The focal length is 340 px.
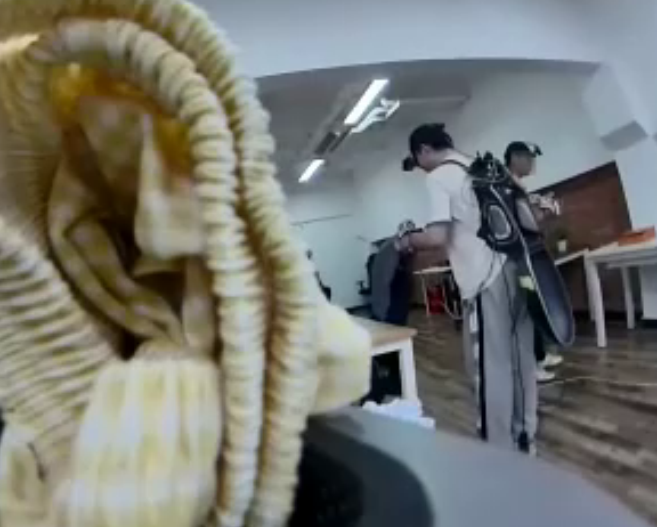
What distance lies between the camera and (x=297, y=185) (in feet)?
19.094

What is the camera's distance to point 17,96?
49 millimetres

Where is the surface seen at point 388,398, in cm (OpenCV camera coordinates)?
(34.4, 70.0, 191.1)

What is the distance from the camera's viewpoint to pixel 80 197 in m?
0.063

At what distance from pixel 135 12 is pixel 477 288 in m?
1.701

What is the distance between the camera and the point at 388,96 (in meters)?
3.791

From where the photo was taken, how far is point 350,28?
1.712 meters

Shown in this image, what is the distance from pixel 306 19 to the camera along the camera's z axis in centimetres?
164.8

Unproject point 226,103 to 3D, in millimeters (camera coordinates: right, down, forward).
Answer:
(-19, -34, 67)

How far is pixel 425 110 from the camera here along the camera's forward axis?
4.620m

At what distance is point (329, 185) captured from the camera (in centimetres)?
591.5

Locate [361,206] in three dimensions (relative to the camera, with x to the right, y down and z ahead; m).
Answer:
(0.572, -0.939, 6.050)

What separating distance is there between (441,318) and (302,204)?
2724 mm

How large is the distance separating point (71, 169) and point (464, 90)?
468.2 cm

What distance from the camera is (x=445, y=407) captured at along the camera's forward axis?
236.0cm
